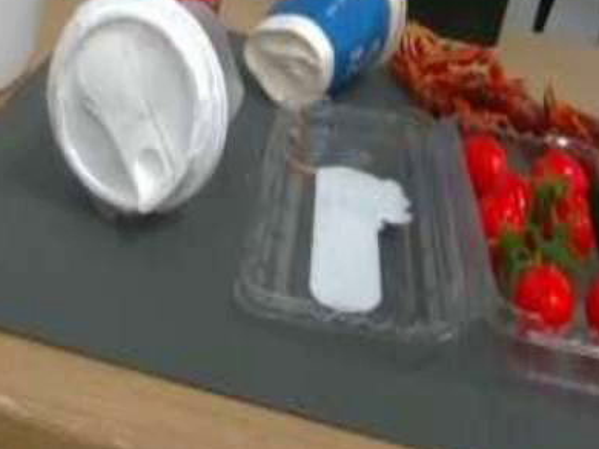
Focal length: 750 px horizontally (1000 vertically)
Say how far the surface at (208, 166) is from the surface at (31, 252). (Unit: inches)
3.6
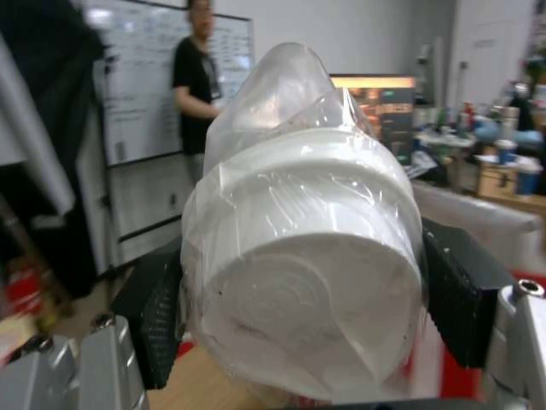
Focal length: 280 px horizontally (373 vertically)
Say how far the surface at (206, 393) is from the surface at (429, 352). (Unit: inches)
16.7
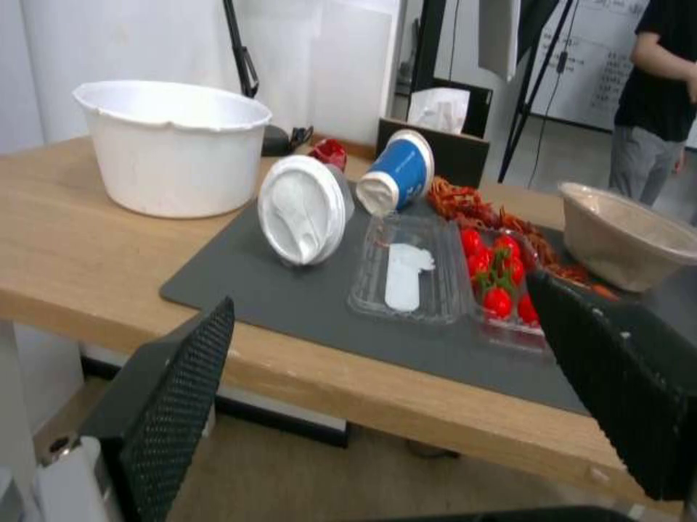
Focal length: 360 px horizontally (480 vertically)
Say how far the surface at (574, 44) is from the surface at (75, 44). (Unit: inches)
102.3
